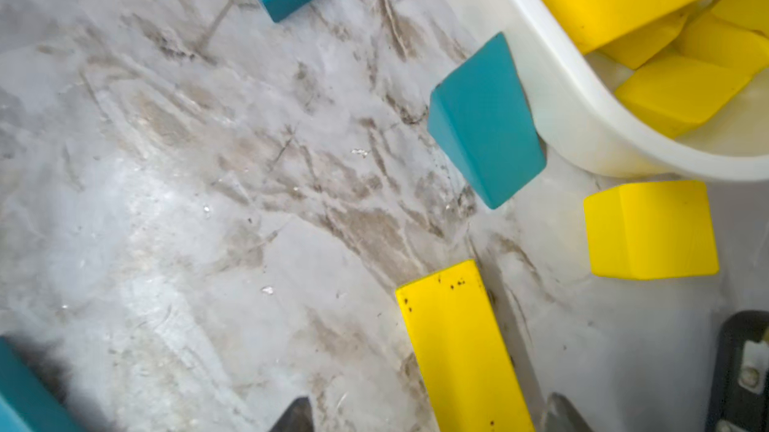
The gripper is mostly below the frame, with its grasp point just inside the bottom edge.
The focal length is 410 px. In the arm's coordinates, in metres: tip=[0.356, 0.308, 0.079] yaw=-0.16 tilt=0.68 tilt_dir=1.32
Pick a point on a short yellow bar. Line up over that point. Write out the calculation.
Short yellow bar: pixel (463, 366)
Going straight down, the gripper lands at: (422, 375)
Gap right in the picture ~ 0.014 m
Gap up in the picture ~ 0.003 m
Picture right, in the arm's axes = (cos(yaw), sin(yaw)) = (cos(-0.16), sin(-0.16)) = (0.987, -0.159)
Picture up, in the arm's axes = (-sin(yaw), cos(yaw)) = (0.159, 0.987)
Move = gap right * picture right + gap up * picture up = 0.014 * (0.987, -0.159) + 0.003 * (0.159, 0.987) = (0.014, 0.001) m
New position = tip + move = (0.356, 0.308) + (0.014, 0.001) = (0.370, 0.309) m
Length of the move = sqrt(0.014**2 + 0.001**2) = 0.014 m
Lined up before moving (within 0.02 m)? 0.014 < 0.02, so yes
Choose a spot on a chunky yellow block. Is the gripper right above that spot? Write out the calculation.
Chunky yellow block: pixel (650, 227)
Going straight down, the gripper lands at: (422, 375)
Gap right in the picture ~ 0.073 m
Gap up in the picture ~ 0.046 m
Picture right, in the arm's axes = (cos(yaw), sin(yaw)) = (cos(-0.16), sin(-0.16)) = (0.987, -0.159)
Picture up, in the arm's axes = (-sin(yaw), cos(yaw)) = (0.159, 0.987)
Move = gap right * picture right + gap up * picture up = 0.073 * (0.987, -0.159) + 0.046 * (0.159, 0.987) = (0.079, 0.034) m
New position = tip + move = (0.356, 0.308) + (0.079, 0.034) = (0.435, 0.342) m
Length of the move = sqrt(0.079**2 + 0.034**2) = 0.086 m
Lined up (within 0.02 m)? 0.086 >= 0.02, so no
